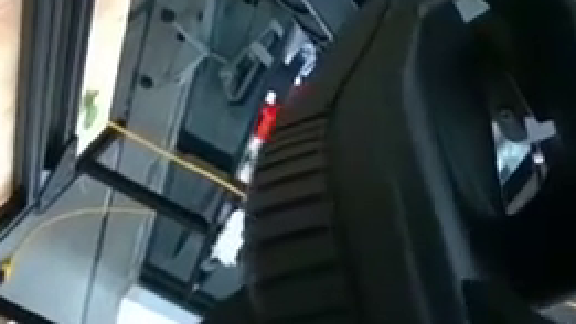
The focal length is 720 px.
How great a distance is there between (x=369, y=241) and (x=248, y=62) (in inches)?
144.46

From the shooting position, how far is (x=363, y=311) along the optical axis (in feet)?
0.279

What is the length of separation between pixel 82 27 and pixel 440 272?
2.000ft

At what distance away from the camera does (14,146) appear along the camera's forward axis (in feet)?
2.155

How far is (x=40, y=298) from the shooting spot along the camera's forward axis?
3834 mm

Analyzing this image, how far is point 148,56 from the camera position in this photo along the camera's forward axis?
371.0cm

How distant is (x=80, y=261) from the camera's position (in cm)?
416.1

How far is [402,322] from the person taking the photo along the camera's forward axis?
85 mm

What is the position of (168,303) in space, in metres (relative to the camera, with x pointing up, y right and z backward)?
(-0.971, -0.811, -4.889)

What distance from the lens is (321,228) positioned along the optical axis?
8.8 cm

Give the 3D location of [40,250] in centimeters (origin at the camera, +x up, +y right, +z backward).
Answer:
(-43.5, -120.6, -351.1)

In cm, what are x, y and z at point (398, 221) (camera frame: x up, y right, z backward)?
(-0.7, 1.4, -8.8)

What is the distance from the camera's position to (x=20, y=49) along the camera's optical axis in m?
0.585

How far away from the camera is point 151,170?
3.999 meters
